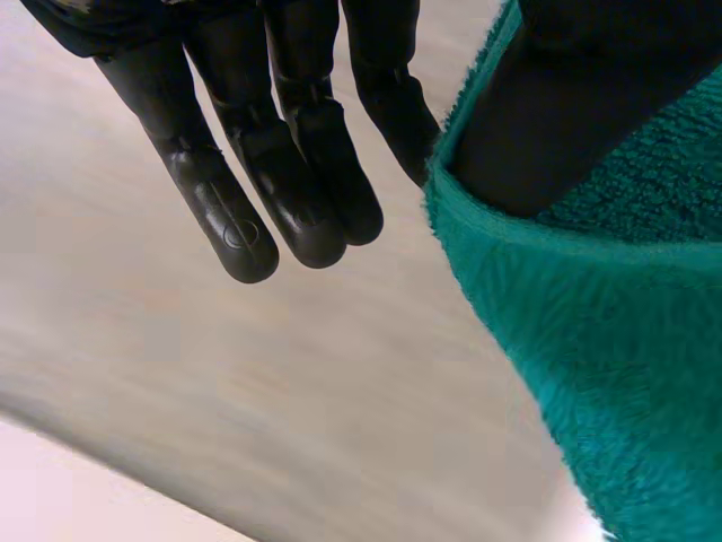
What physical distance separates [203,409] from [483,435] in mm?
354

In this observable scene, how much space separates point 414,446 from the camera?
1.814ft

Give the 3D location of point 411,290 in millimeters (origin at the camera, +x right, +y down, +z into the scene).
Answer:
(61, 20, 550)

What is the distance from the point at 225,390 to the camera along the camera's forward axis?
56.1cm

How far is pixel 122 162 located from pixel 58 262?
6.08 inches

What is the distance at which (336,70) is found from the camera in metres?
0.552

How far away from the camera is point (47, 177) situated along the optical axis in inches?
22.26

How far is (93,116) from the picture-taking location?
1.846 ft

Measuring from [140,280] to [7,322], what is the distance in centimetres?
18.6

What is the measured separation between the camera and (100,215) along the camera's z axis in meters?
0.563

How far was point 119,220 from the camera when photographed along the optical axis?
56.3 centimetres

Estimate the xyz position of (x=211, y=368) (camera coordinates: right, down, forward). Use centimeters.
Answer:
(-19.1, 11.9, 56.1)

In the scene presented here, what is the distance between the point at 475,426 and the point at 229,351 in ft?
1.057

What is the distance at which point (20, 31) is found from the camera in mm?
565

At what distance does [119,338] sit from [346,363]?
0.966 ft

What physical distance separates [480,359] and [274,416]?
0.267 m

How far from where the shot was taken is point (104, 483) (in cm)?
55.1

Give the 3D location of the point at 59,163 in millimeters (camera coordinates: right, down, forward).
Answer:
(-390, -144, 565)
